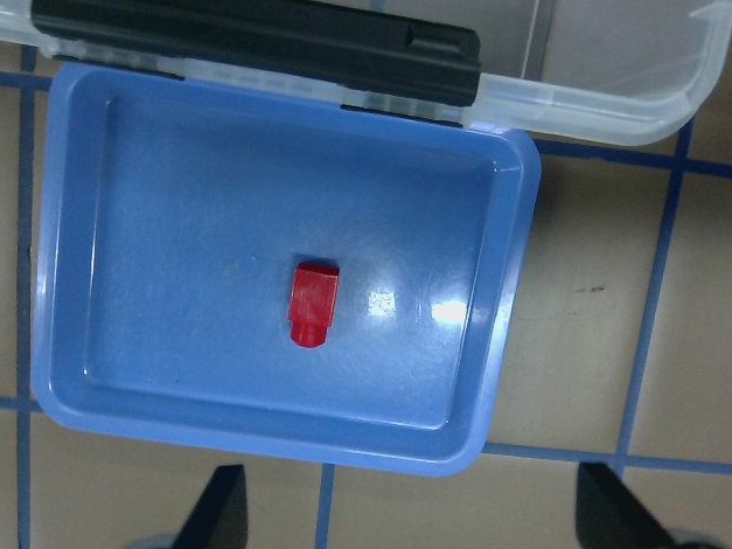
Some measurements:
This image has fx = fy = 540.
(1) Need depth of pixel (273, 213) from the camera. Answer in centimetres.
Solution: It's roughly 40.3 cm from the lens.
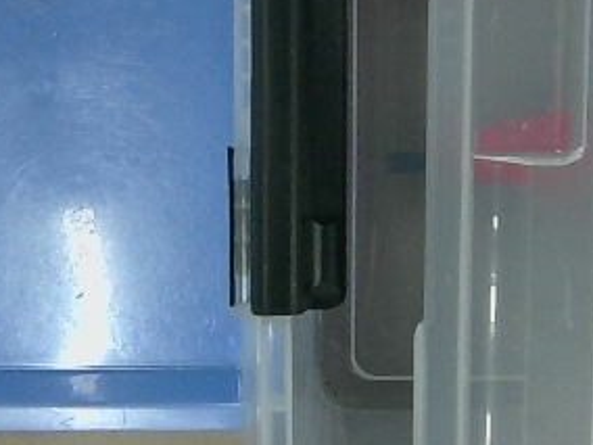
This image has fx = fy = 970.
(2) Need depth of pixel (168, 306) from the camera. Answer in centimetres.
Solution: It's roughly 49.5 cm from the lens.
